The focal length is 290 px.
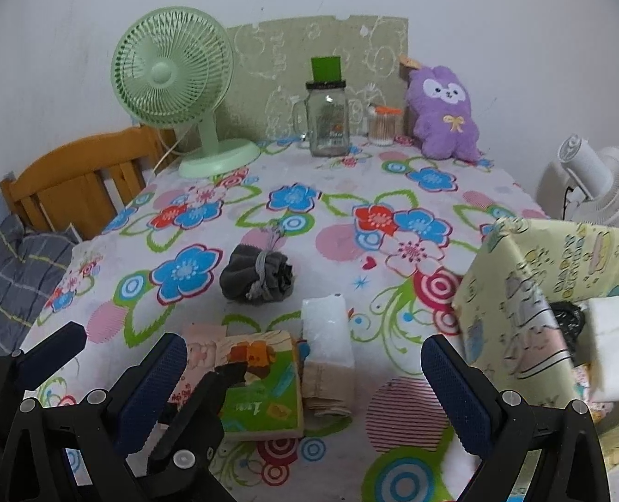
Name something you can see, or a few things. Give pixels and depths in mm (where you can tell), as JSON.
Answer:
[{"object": "folded beige cloth", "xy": [329, 383], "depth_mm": 170}, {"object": "pale yellow patterned box", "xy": [537, 309], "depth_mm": 98}, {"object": "grey drawstring pouch", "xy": [257, 277], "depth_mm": 226}, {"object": "green soft book", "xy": [264, 383], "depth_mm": 160}, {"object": "white fan", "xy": [601, 184]}, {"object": "white pack", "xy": [326, 332], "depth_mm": 197}]

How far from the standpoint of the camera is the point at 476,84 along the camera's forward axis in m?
0.492

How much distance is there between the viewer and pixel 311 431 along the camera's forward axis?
0.157 meters

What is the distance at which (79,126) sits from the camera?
56.9 cm

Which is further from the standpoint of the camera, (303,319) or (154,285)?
(154,285)

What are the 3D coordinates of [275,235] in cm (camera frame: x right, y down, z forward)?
(-3.9, -1.8, 32.2)

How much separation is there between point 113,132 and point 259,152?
449 millimetres

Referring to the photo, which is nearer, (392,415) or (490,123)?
(392,415)

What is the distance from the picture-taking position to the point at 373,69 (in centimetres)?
51.0

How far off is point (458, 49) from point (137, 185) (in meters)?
0.874

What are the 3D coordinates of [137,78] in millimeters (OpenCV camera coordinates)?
(-268, -275, 328)

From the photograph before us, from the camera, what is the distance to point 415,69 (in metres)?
0.474

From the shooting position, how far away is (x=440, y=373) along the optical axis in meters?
0.091

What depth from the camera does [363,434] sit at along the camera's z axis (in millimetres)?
151

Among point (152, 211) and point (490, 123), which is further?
point (490, 123)

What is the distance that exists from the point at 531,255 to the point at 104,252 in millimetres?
486

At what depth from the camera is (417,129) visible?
485 millimetres

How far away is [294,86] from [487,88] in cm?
45.4
